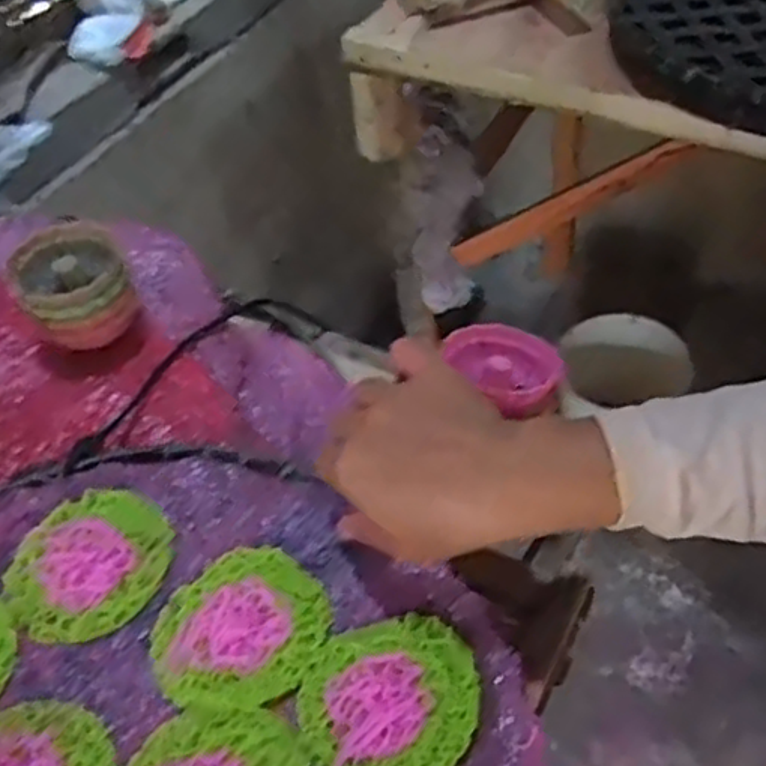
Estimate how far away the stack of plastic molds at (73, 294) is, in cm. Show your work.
Edges: (9, 286), (135, 286)
Actual size ≈ 7.4 cm
Apparent size = 135 − 9 = 126 px
Focal length ≈ 910 px
Depth = focal length × actual size / apparent size = 910 × 7.4 / 126 = 53.4 cm
